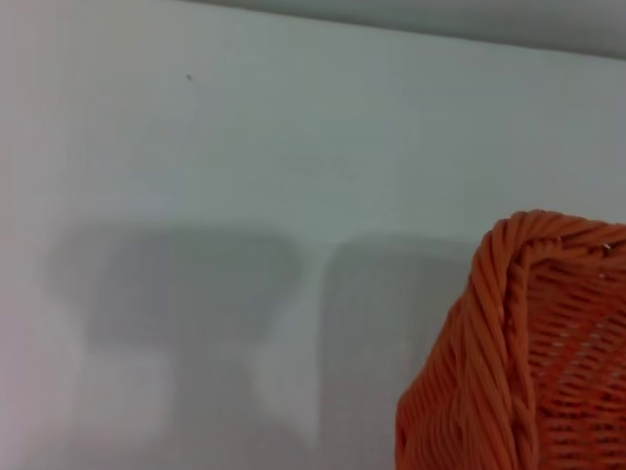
Prompt: distance camera the surface at x=397, y=266
[cm]
Response: 31.9 centimetres.

Prompt: Is the table @ x=181, y=178 at less than 70 centimetres from the camera?
Response: Yes.

Prompt: If you stretched a string from the table @ x=181, y=178 straight to the surface at x=491, y=48, how long would it be? [cm]
Response: 19.1 centimetres.

Prompt: Distance from camera: which is greater, the surface at x=176, y=13 or the surface at x=272, y=309?
Response: The surface at x=176, y=13.

Prompt: Assess if the surface at x=378, y=230 is at a larger distance from the camera than the surface at x=491, y=48.
Response: No.

Prompt: Identify the one closer to the camera: the surface at x=169, y=61 or the surface at x=553, y=65.
Response: The surface at x=169, y=61.

Prompt: Can you measure the surface at x=553, y=65 to the surface at x=272, y=309? [cm]
Response: 22.1 centimetres.

